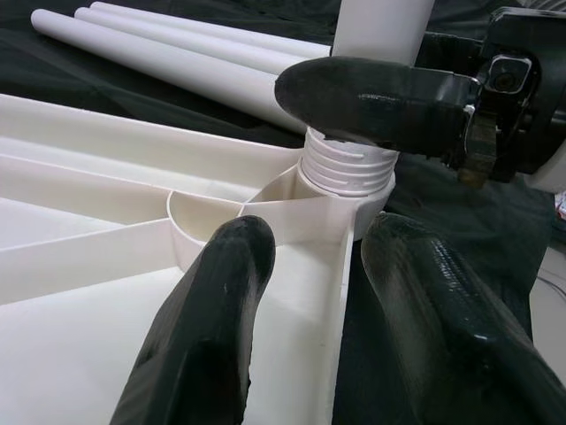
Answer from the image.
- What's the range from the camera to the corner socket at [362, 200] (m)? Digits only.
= 0.19
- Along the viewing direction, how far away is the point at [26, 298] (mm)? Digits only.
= 164
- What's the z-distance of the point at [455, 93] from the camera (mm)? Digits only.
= 117
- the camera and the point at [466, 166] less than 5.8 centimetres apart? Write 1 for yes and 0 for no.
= 0
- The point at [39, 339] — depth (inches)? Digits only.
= 6
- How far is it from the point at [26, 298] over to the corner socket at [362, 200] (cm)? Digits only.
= 17
